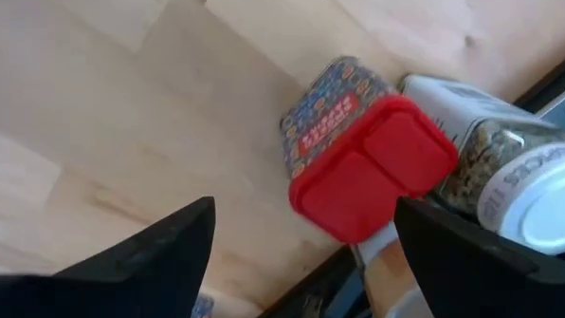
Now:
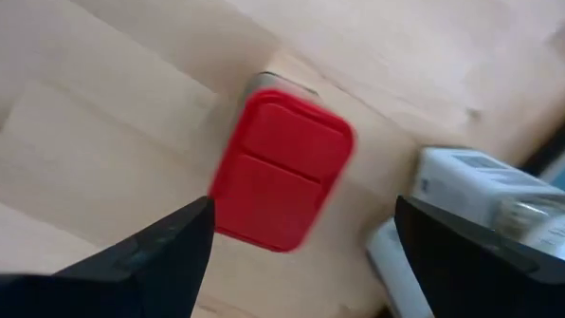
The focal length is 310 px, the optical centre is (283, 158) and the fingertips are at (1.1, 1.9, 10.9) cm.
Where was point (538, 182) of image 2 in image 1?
[526, 114]
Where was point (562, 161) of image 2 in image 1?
[556, 103]
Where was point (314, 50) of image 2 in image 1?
out of view
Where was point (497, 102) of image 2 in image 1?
[498, 32]
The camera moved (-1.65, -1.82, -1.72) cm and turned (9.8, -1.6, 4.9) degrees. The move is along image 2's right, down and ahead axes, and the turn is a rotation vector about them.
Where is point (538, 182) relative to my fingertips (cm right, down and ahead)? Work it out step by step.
In image 1: (526, 114)
Lens distortion: small
With the camera's turn undone = (526, 114) rotated by (-9.8, 1.6, -4.9) degrees = (534, 146)
Disparity in y = 146 − 182 = -36 px
Pixels from centre = 146 − 158 = -12 px
Depth = (focal length × move down − pixels from centre × move ahead) ÷ disparity = (310 × (-1.82) − (-12) × (-1.72)) ÷ (-36) = (-564.2 − 20.64) ÷ (-36) = -584.84 ÷ (-36) = 16.2 cm
Right of the camera ≈ 13.6 cm
Down from the camera ≈ 1.3 cm
Offset = (right, down, depth) − fingertips = (13.6, 1.3, 16.2) − (1.1, 1.9, 10.9) = (12.5, -0.6, 5.3) cm
Between the fingers? no
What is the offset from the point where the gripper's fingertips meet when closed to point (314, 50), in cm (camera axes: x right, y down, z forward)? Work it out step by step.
In image 1: out of view, so can't triangulate
Depth by eye ≈ 18.8 cm
Right of the camera = (x − centre x) × depth ÷ focal length = (314 − 283) × 18.8 ÷ 310 = 1.9 cm
Down from the camera = (y − centre y) × depth ÷ focal length = (50 − 158) × 18.8 ÷ 310 = -6.5 cm
Offset = (right, down, depth) − fingertips = (1.9, -6.5, 18.8) − (1.1, 1.9, 10.9) = (0.8, -8.4, 7.9) cm
Between the fingers? no
